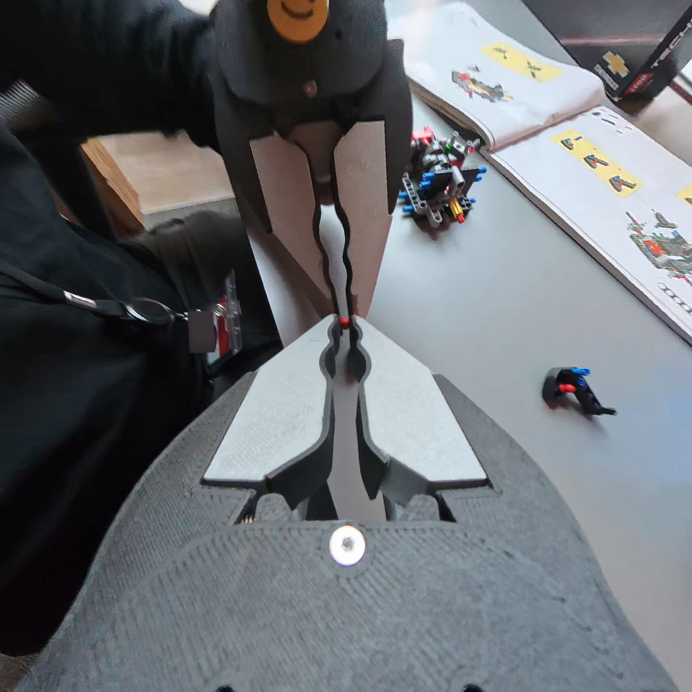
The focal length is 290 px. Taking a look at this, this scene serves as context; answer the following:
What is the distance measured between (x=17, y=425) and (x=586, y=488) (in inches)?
13.31

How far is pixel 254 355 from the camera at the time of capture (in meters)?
0.31

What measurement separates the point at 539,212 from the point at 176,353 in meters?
0.37

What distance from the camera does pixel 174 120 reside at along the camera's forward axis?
0.25 meters

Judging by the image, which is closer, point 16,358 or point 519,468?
point 519,468

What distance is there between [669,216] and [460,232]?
21.5cm

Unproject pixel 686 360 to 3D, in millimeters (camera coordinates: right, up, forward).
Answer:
(268, -11, 229)

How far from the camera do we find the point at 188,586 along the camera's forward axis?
1.76 inches

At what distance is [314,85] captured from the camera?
5.02 inches

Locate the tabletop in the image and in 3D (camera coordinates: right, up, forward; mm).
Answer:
[505, 337], at (125, 7, 226)

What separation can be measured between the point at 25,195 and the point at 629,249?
0.47 m

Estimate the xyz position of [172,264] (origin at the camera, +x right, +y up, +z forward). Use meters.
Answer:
(-0.209, 0.098, 0.348)

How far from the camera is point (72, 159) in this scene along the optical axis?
33.1cm

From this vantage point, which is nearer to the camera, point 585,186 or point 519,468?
point 519,468

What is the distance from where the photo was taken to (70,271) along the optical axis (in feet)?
0.64

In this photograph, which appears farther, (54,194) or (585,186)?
(54,194)

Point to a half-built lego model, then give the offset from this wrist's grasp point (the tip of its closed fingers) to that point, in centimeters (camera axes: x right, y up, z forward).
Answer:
[442,180], offset (7.9, 12.3, 8.6)

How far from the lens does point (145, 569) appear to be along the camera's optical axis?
50mm

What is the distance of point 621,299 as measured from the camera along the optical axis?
24.7cm

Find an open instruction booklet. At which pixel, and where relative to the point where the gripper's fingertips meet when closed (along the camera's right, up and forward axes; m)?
(599, 209), offset (0.244, 0.117, 0.127)
